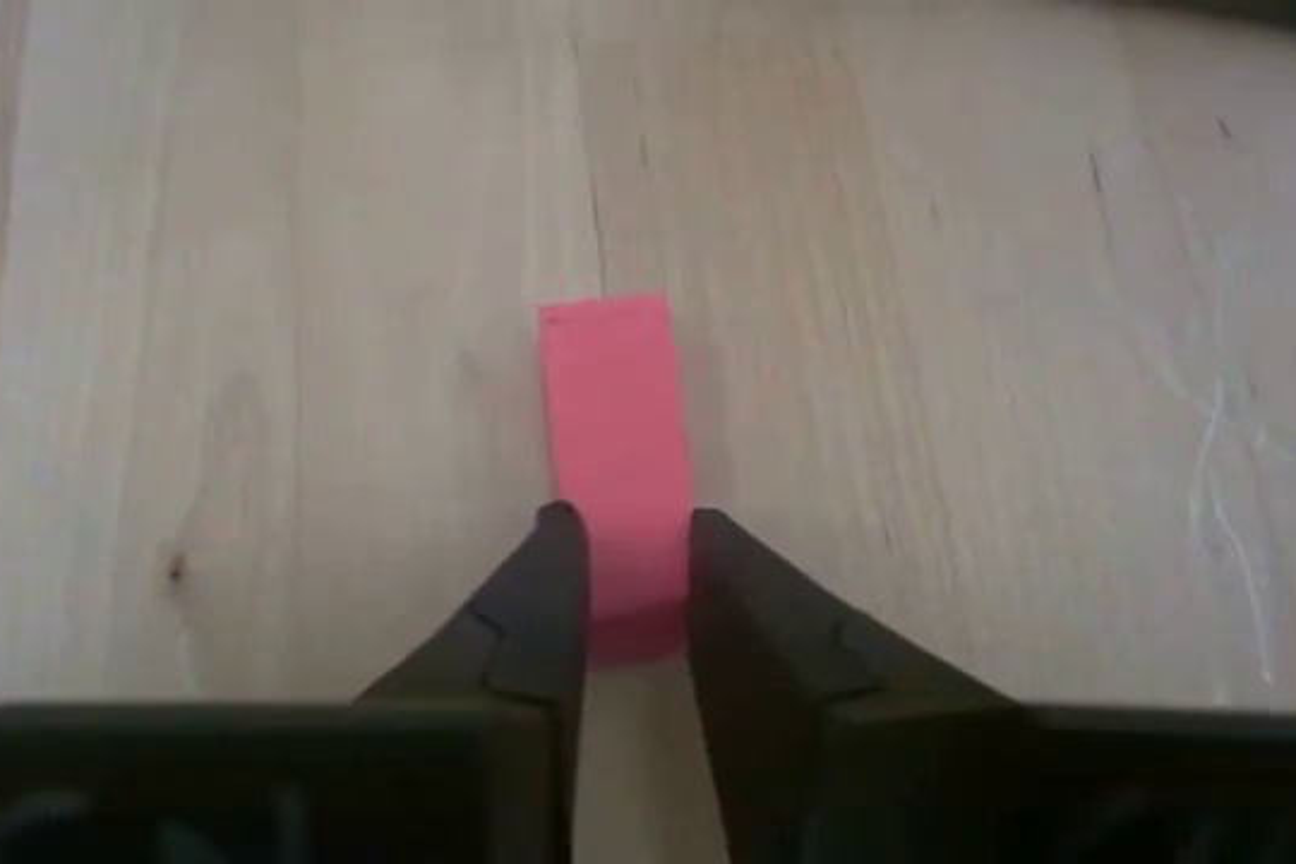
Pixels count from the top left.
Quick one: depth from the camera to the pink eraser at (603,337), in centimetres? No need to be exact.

10cm.

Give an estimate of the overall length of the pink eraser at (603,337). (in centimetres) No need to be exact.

5cm.

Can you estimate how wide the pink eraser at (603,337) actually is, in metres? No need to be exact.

0.02m.

